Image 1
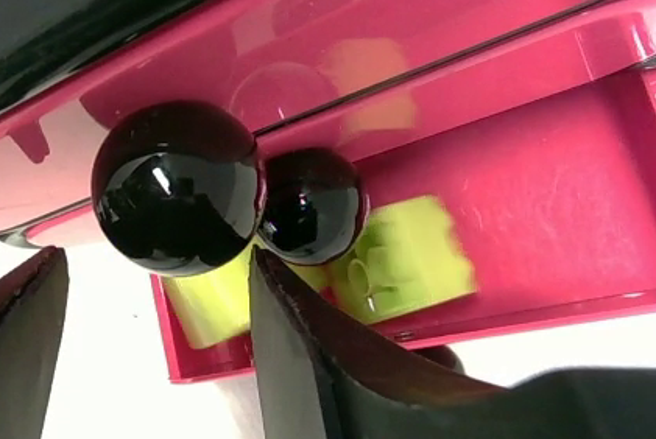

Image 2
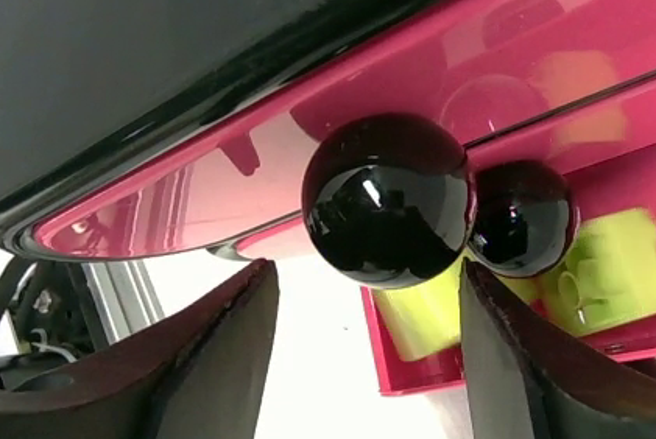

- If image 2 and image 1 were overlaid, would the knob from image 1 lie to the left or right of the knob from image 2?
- left
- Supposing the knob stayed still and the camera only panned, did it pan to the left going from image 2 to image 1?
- no
